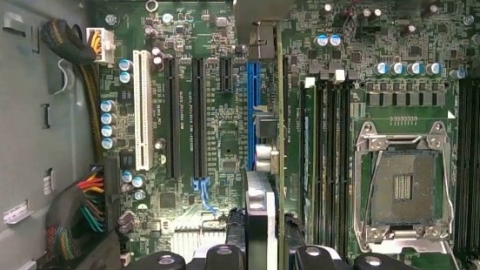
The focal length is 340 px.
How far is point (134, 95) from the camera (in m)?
0.254
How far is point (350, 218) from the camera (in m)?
0.266
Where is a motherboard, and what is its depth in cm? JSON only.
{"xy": [203, 124], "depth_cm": 25.1}
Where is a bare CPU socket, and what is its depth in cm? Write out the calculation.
Location: (400, 185)
Opposite edges: (403, 134), (403, 250)
Apparent size = 250 - 134 = 116 px
Physical size ≈ 8.8 cm
Distance from the camera = focal length × physical size / apparent size = 340 × 8.8 / 116 = 25.8 cm
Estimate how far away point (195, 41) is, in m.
0.256
